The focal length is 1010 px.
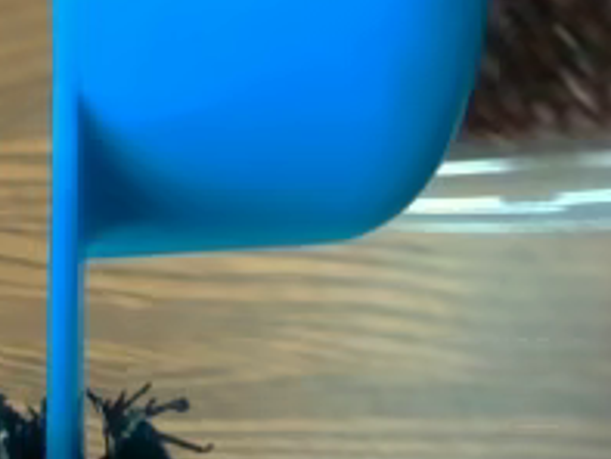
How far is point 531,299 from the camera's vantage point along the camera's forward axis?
0.275 m

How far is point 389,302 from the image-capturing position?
0.288 metres

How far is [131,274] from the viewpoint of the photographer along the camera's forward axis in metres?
0.317

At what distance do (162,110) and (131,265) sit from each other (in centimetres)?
22.8

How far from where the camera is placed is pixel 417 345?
0.287 m

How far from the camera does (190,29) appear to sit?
0.092 m

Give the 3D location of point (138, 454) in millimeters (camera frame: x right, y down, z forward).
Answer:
(-14, 18, 82)

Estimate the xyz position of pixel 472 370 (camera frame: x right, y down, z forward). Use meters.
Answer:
(0.041, 0.036, 0.283)

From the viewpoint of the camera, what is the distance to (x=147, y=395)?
1.054 feet

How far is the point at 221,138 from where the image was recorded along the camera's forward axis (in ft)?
0.322

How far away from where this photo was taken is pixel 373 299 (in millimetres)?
290

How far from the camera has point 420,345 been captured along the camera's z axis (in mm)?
287

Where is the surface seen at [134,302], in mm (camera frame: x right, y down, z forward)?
(-54, 23, 318)
